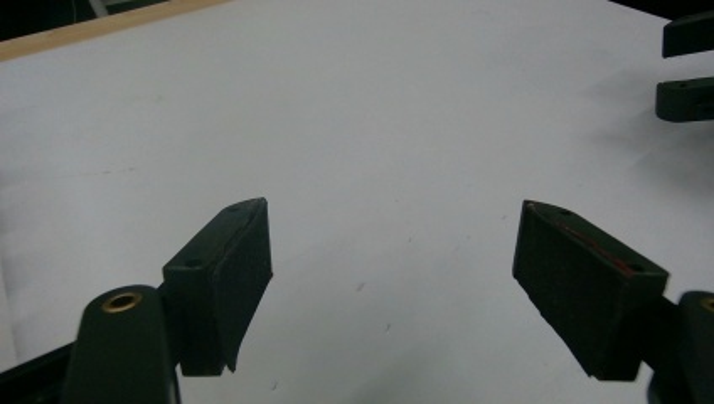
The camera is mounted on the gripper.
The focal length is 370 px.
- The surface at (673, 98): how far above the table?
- 40 mm
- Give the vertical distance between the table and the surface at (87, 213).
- 0 mm
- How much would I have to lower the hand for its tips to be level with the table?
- 64 mm
